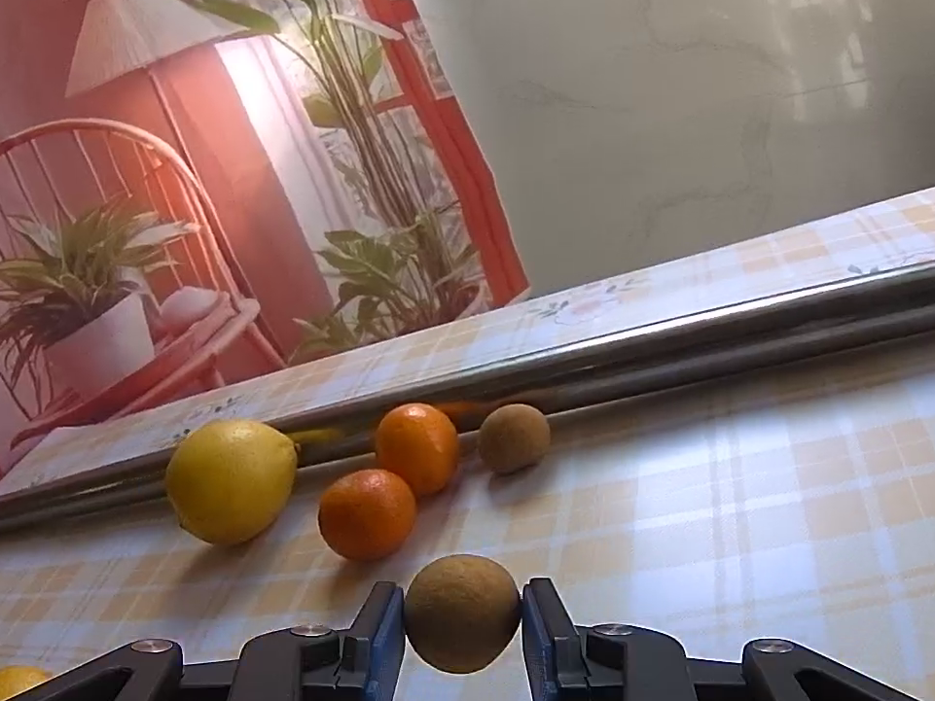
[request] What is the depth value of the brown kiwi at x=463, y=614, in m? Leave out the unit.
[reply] 0.130
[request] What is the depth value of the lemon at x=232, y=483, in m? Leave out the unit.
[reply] 0.306
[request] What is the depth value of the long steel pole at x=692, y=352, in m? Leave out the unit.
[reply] 0.278
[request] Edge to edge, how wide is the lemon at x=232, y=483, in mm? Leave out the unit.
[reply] 56
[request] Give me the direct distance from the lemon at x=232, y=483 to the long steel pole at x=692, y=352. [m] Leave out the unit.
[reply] 0.201
